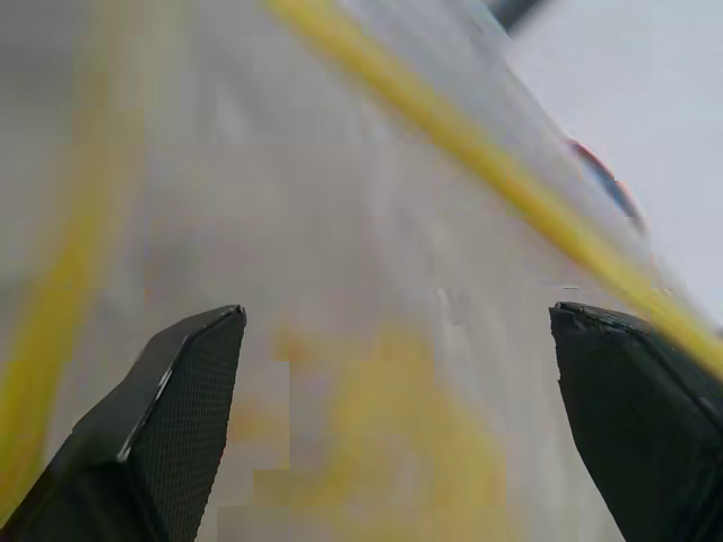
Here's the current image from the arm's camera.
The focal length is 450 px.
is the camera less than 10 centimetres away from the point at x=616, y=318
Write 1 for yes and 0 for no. 1
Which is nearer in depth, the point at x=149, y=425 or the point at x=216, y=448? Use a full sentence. Between the point at x=149, y=425 and the point at x=216, y=448, the one closer to the camera is the point at x=149, y=425.
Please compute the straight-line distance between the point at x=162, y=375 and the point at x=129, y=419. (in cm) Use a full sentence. Measured point to point, the point at x=162, y=375 and the point at x=129, y=419 are 0.8 centimetres apart.
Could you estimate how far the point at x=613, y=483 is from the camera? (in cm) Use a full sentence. The z-distance from the camera to the point at x=613, y=483 is 7.5 centimetres.
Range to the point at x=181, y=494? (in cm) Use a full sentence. Seen from the camera, the point at x=181, y=494 lies at a depth of 6.8 centimetres.
